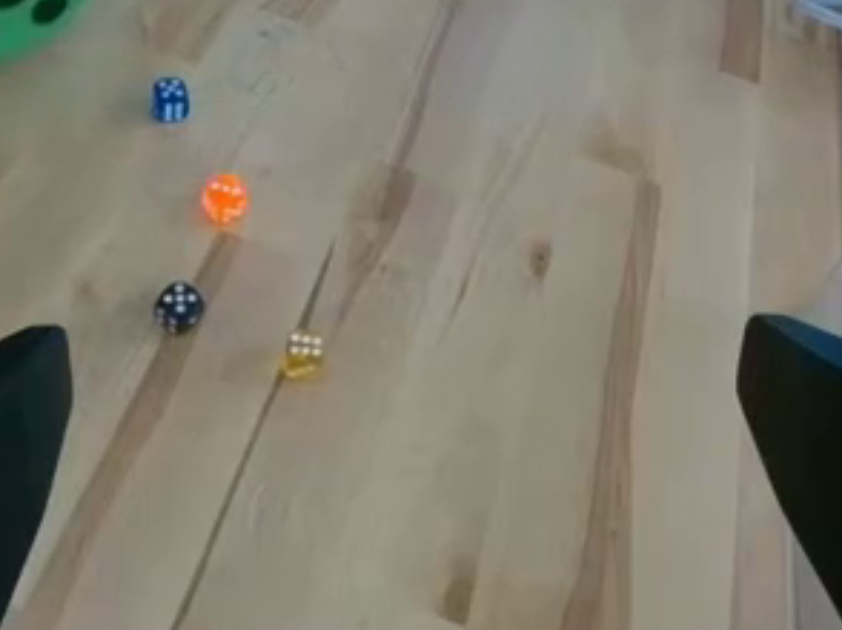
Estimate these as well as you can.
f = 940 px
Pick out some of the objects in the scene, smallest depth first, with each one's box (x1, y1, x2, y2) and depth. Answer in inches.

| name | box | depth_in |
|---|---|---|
| black die | [155, 281, 206, 335] | 13.2 |
| yellow die | [281, 329, 324, 381] | 13.3 |
| orange die | [200, 175, 249, 226] | 14.6 |
| blue die | [152, 77, 189, 123] | 15.5 |

